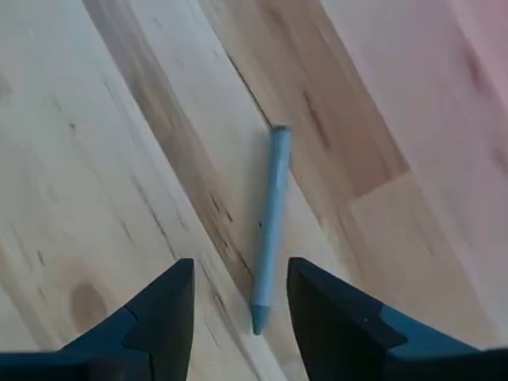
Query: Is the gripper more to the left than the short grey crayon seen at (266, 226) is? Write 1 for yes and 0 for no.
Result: 1
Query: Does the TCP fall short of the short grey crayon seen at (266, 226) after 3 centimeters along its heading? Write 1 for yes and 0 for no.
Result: 1
